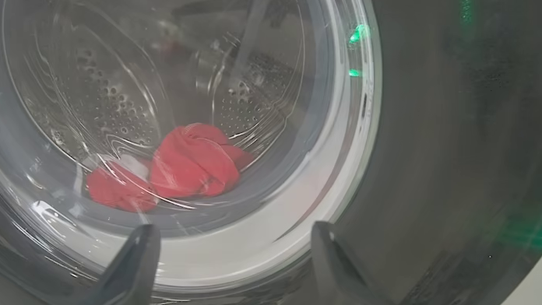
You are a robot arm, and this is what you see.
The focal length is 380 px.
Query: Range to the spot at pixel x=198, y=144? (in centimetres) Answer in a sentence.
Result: The distance between the lens and the spot at pixel x=198, y=144 is 41.3 centimetres.
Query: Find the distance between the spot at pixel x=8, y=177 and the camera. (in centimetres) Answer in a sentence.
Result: In this image, the depth of the spot at pixel x=8, y=177 is roughly 32.3 centimetres.
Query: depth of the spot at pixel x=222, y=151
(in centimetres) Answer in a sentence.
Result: The distance between the lens and the spot at pixel x=222, y=151 is 41.2 centimetres.
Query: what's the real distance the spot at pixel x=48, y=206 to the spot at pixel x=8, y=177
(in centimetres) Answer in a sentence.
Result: The actual distance between the spot at pixel x=48, y=206 and the spot at pixel x=8, y=177 is close to 4.3 centimetres.
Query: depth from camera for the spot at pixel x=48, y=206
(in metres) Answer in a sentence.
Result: The range from the camera to the spot at pixel x=48, y=206 is 0.339 metres.
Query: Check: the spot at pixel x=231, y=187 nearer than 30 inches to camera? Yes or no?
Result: yes
